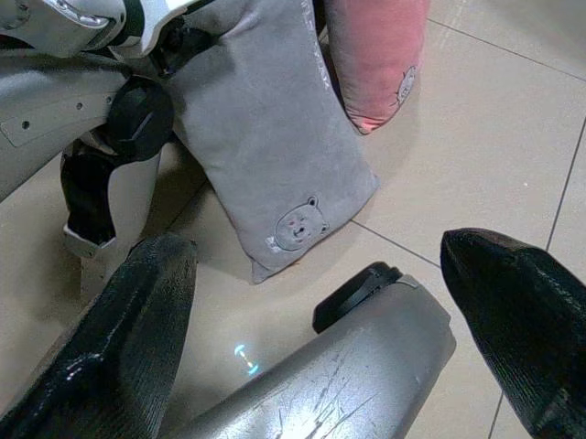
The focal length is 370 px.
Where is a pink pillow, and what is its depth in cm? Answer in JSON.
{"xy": [375, 34], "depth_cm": 54.2}
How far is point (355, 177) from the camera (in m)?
0.55
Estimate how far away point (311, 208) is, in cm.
52.2
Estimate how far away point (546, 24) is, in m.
0.84
